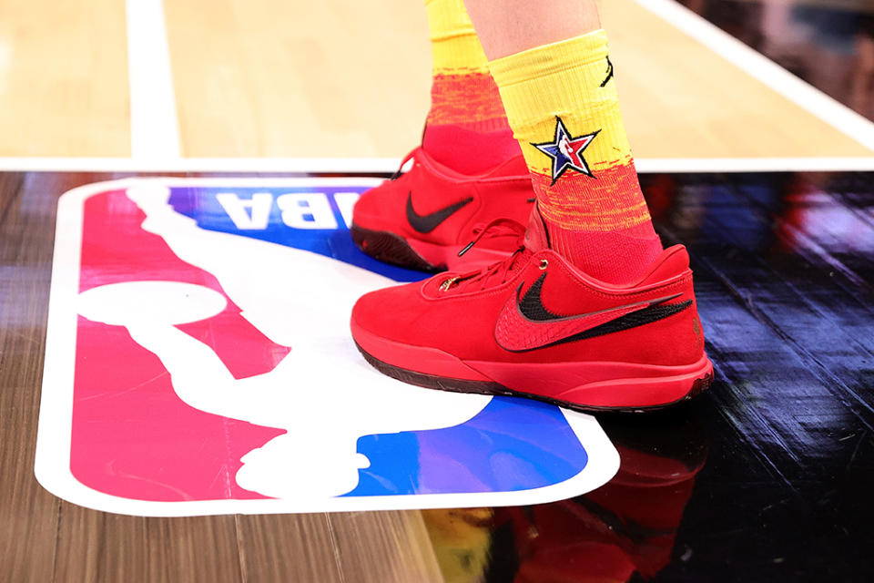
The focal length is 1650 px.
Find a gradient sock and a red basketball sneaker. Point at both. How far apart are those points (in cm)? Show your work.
Gradient sock: at (580, 156), depth ≈ 138.3 cm
Red basketball sneaker: at (543, 332), depth ≈ 142.6 cm
Offset in the image plane ≈ 15.1 cm
Depth offset = 142.6 - 138.3 = 4.3 cm
Straight-line distance = √(offset in the image plane² + depth offset²) = √(15.1² + 4.3²) = 15.7 cm
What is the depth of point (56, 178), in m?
1.923
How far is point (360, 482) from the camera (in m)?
1.329
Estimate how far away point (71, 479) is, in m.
1.314
